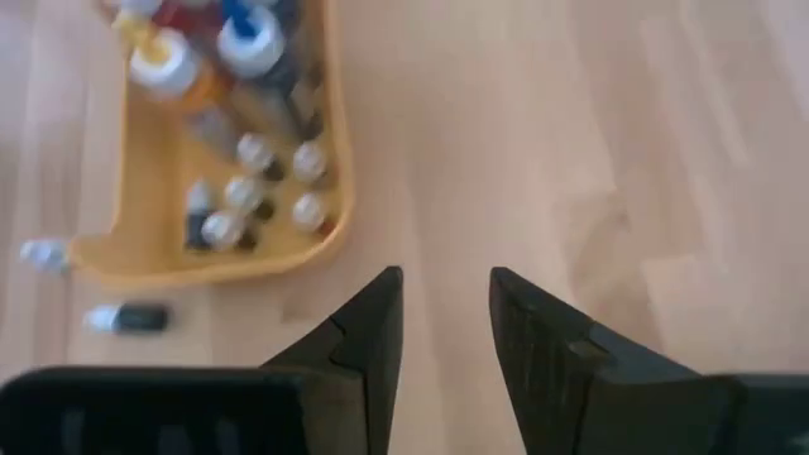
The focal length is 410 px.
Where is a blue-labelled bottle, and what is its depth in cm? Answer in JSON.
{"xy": [250, 42], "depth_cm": 20.3}
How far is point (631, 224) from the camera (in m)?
0.275
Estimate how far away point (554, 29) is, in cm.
31.6
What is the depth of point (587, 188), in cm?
28.3
